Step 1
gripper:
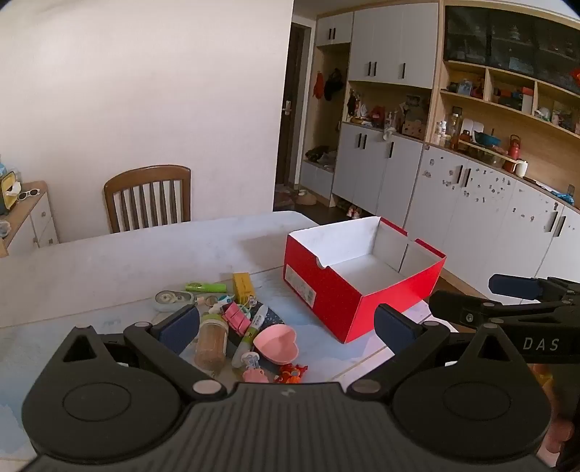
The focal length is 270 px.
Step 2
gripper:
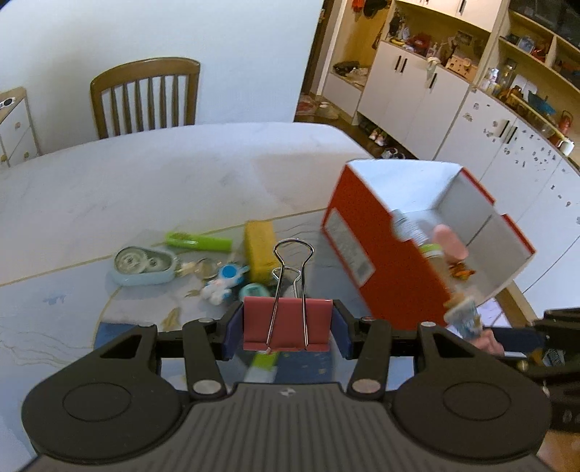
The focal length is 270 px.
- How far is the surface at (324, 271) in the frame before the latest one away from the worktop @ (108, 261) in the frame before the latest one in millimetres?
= 498
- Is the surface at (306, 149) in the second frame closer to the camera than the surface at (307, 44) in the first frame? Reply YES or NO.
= YES.
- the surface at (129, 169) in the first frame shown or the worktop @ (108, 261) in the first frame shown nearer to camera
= worktop @ (108, 261) in the first frame shown
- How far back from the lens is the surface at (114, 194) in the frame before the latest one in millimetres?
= 1079
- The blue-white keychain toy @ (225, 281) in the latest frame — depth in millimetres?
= 272
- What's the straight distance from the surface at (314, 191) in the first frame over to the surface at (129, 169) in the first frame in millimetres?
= 2392
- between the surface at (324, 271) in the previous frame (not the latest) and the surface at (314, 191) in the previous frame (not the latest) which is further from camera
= surface at (314, 191) in the previous frame (not the latest)
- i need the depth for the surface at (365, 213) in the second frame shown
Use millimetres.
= 287
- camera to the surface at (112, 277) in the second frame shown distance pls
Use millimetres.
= 261
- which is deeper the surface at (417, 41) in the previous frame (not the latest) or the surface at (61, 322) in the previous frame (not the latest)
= surface at (417, 41) in the previous frame (not the latest)
